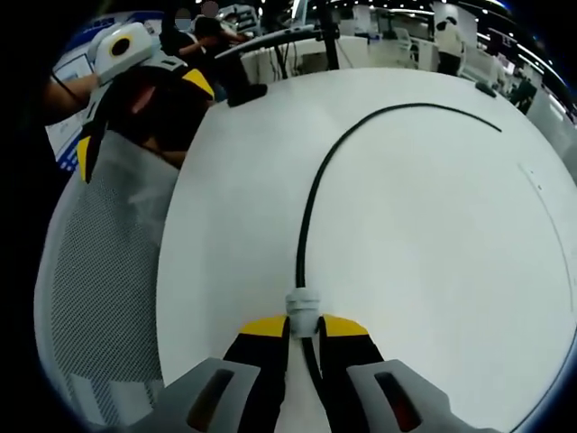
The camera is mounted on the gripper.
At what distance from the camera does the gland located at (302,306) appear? 10.9 centimeters
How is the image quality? The photo is a bit soft, with strong fisheye distortion and dark corners.
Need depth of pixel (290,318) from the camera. 10.8 centimeters
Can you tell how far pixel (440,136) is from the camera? 19.9 centimeters
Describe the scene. A gripper with yellow-tipped jaws holds a light grey fitting with a black cable running through it, above a white table. The cable curves across the tabletop, and a second gripper with yellow tips is at the upper left beside a grey mesh surface. Behind the table is a busy indoor workspace with people and equipment.
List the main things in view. Grippers, black cable, light grey fitting, white table, grey mesh surface, people
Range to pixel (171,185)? 26.2 centimeters
